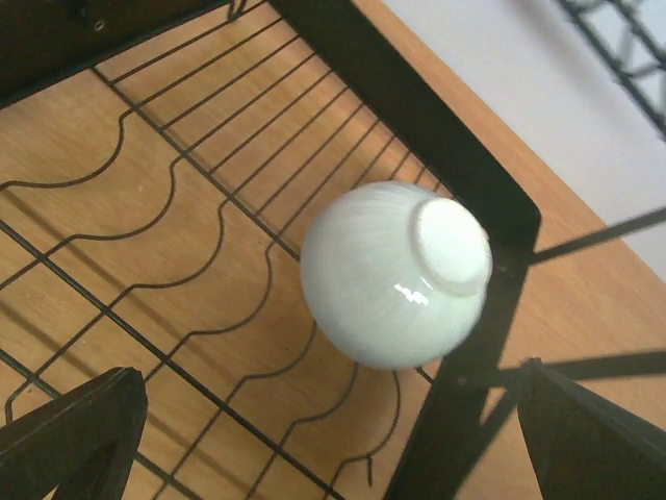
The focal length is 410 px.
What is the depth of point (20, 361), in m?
0.168
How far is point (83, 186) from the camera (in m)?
0.203
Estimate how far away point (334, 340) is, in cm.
23.0
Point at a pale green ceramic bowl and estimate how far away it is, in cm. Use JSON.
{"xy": [380, 281], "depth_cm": 20.5}
